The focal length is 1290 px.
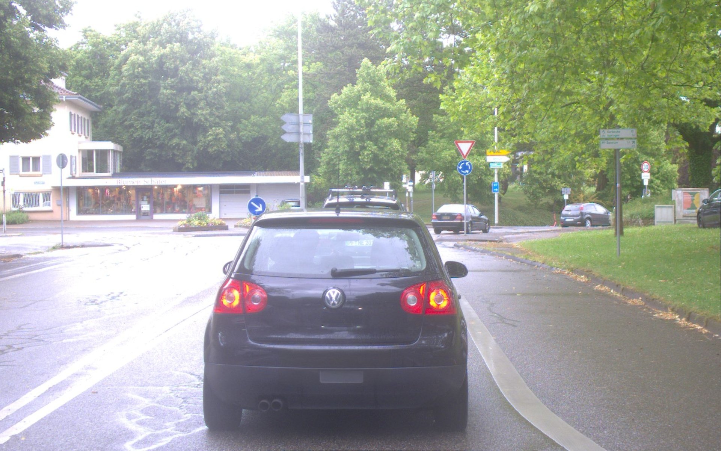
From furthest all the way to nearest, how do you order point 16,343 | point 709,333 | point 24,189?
point 24,189 → point 709,333 → point 16,343

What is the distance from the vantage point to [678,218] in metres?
47.3

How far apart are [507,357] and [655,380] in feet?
5.83

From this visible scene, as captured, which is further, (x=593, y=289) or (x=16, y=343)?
(x=593, y=289)

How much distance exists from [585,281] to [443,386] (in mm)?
18540

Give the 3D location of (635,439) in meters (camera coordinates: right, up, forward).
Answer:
(1.82, -1.43, 8.44)

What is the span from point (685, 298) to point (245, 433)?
11.8 metres

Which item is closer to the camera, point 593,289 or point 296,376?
point 296,376

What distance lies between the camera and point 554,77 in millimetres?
29697

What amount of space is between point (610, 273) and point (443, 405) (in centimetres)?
1838

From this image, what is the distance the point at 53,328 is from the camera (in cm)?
1583

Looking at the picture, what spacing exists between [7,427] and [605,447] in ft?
13.2

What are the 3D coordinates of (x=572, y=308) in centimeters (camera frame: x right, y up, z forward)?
(319, -130, 1912)

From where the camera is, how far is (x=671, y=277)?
2277 cm

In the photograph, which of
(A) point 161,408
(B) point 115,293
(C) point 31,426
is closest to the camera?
(C) point 31,426

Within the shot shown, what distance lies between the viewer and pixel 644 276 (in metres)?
23.1

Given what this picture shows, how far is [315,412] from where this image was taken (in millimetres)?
7714

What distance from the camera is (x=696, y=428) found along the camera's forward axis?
8923mm

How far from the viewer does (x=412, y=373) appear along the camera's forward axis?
25.0ft

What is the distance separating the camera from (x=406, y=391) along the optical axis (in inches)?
303

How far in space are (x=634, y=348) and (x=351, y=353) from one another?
7.08m

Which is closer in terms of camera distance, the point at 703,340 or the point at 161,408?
the point at 161,408

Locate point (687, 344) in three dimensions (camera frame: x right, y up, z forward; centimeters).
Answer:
(374, -139, 1459)
